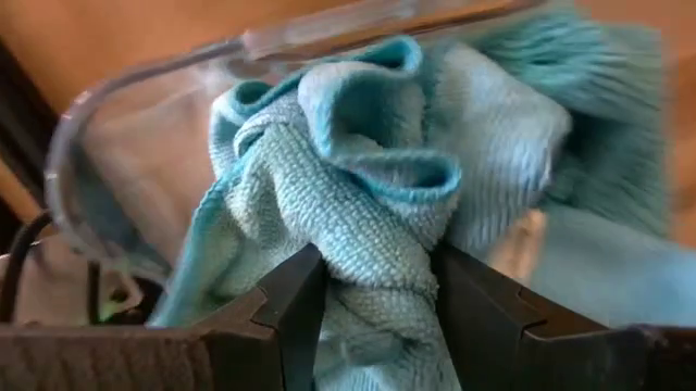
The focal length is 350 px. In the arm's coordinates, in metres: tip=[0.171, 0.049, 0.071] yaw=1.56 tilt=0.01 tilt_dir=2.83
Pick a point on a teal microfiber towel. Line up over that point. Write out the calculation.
Teal microfiber towel: at (374, 217)
Where the gripper would land: (383, 260)
Error right in the image ≈ -0.004 m
Error up in the image ≈ 0.019 m
Image right, in the arm's axes = (cos(yaw), sin(yaw)) = (cos(1.56), sin(1.56)) = (0.011, 1.000)
Image up, in the arm's axes = (-sin(yaw), cos(yaw)) = (-1.000, 0.011)
Move = error right × image right + error up × image up = -0.004 × (0.011, 1.000) + 0.019 × (-1.000, 0.011) = (-0.019, -0.004) m
New position = tip + move = (0.171, 0.049) + (-0.019, -0.004) = (0.152, 0.045) m
Distance to move = √((-0.019)² + (-0.004)²) = 0.019 m
Already lined up (within 0.02 m)? 0.019 < 0.02, so yes
